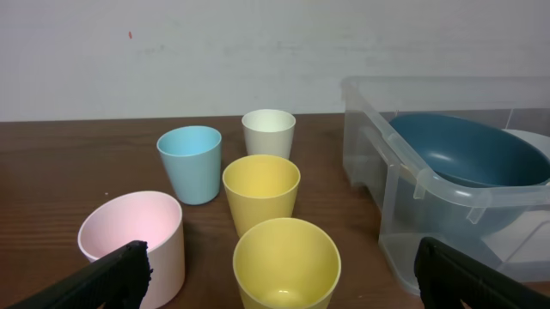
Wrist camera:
### Tell me if the yellow cup @ (x=260, y=177) is further right than the fingers.
no

### How distant is the light blue cup @ (x=190, y=145) from the gripper fingertips? In inches, please.
11.6

### How far must you still advance to be level with the pink cup @ (x=140, y=215)? In inches, please.
5.4

### Tell me whether the pink cup @ (x=140, y=215) sits left of the fingers.
yes

